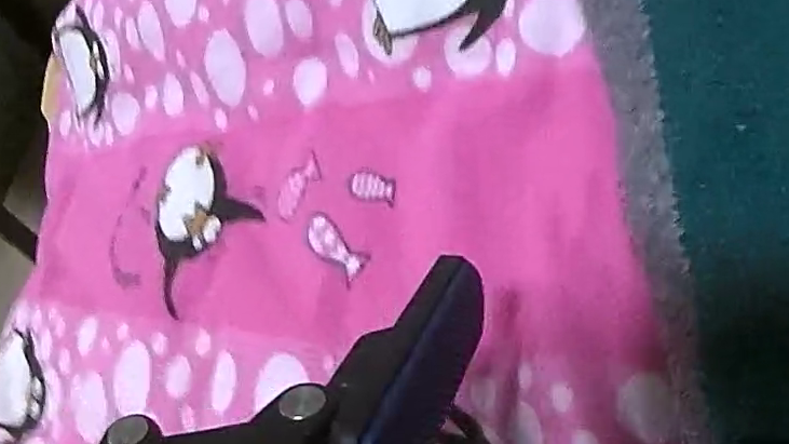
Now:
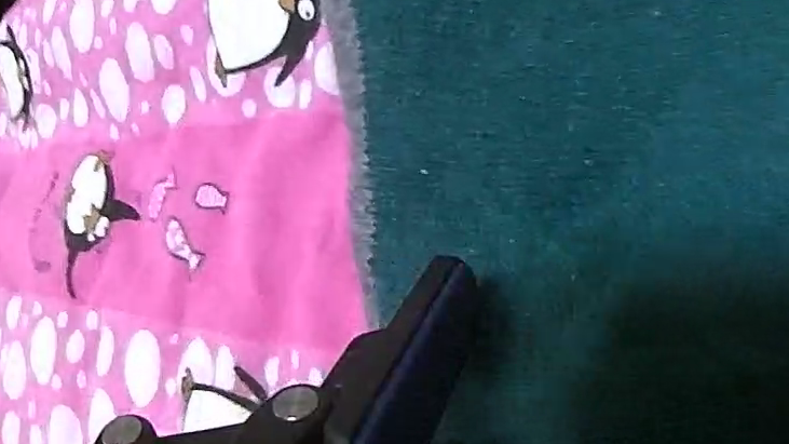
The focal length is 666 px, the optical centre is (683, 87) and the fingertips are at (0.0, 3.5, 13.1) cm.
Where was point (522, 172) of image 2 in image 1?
out of view
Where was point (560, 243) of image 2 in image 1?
out of view
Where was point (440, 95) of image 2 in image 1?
[746, 37]
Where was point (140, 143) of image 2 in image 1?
[261, 129]
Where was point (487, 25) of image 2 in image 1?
out of view
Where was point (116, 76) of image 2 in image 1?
[228, 52]
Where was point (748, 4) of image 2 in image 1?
out of view
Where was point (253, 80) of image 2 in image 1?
[428, 45]
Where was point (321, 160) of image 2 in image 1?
[536, 133]
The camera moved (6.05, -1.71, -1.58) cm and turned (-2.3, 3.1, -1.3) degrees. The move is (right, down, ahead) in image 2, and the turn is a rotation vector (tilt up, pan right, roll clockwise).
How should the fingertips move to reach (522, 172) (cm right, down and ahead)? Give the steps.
Match in image 1: out of view, so can't triangulate
Depth ≈ 14.7 cm
Right of the camera = (x − centre x) × depth ÷ focal length = (522 − 683) × 14.7 ÷ 666 = -3.6 cm
Down from the camera = (y − centre y) × depth ÷ focal length = (172 − 87) × 14.7 ÷ 666 = 1.9 cm
From the fingertips = (right, down, depth) − fingertips = (-3.6, 1.9, 14.7) − (0.0, 3.5, 13.1) = (-3.6, -1.6, 1.6) cm
Would closing now pinch that exact spot? no
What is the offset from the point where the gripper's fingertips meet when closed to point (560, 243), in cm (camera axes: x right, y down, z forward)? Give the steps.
Match in image 1: out of view, so can't triangulate
Depth ≈ 14.0 cm
Right of the camera ≈ -2.7 cm
Down from the camera ≈ 3.4 cm
From the fingertips = (right, down, depth) − fingertips = (-2.7, 3.4, 14.0) − (0.0, 3.5, 13.1) = (-2.7, -0.1, 0.9) cm
Would closing now pinch that exact spot? maybe
